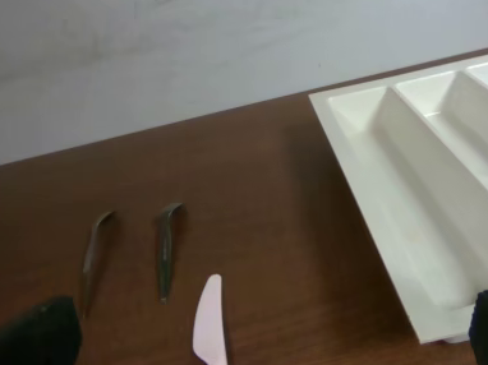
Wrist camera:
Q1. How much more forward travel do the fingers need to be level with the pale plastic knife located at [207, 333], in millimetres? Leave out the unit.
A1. 140

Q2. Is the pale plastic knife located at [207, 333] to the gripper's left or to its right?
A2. left

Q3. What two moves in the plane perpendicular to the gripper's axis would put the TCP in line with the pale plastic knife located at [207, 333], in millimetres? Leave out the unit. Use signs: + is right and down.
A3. [-50, 161]

